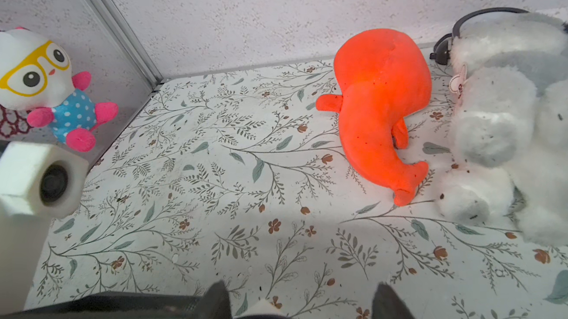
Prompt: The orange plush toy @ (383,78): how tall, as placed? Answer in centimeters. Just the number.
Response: 9.9

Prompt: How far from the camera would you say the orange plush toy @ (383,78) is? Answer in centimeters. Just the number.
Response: 33.7

